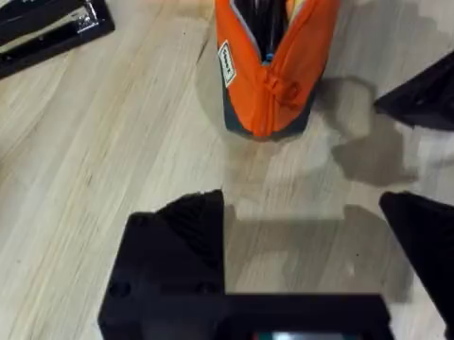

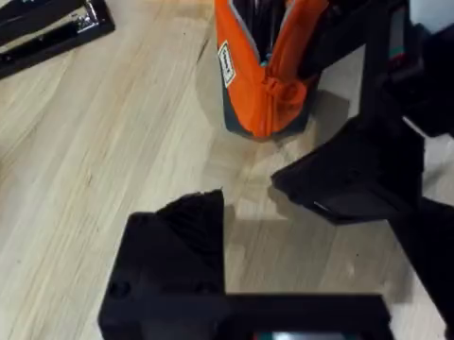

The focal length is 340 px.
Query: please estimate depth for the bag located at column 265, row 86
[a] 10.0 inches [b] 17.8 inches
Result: a
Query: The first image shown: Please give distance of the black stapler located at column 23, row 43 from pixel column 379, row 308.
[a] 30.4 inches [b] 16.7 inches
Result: b
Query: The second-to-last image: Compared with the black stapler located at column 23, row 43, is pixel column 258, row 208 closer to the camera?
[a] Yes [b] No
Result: a
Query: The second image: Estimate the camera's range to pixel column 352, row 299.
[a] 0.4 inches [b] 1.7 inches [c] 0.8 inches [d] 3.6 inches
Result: d
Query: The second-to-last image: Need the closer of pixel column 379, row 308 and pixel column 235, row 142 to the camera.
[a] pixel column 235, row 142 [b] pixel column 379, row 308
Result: b
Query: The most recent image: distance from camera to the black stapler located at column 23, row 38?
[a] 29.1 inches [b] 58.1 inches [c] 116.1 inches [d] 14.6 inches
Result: d
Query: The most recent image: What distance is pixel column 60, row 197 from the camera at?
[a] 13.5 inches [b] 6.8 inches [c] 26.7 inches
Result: a
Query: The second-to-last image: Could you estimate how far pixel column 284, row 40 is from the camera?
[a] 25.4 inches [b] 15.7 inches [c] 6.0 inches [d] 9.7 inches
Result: d
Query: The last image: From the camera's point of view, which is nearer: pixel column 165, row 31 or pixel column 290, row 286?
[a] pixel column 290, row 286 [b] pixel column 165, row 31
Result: a
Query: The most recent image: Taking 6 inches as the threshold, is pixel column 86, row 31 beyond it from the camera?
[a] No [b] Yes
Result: b
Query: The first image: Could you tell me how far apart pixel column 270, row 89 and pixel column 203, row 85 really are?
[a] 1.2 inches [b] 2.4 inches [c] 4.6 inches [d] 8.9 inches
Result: c
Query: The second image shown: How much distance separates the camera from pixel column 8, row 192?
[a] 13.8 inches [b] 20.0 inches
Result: a
